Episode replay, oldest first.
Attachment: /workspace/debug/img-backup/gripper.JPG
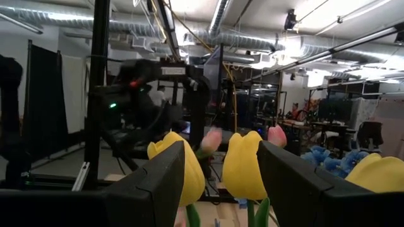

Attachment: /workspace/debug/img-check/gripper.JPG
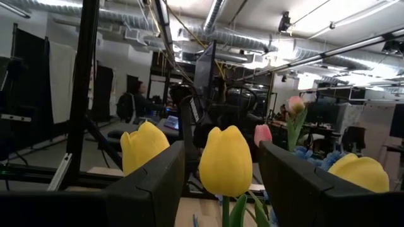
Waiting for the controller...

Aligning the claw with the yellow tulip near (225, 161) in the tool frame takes 0.3 cm right and 1.8 cm down.
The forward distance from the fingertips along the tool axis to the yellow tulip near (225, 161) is 1.5 cm.
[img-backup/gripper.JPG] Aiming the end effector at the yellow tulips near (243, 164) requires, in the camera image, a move down.
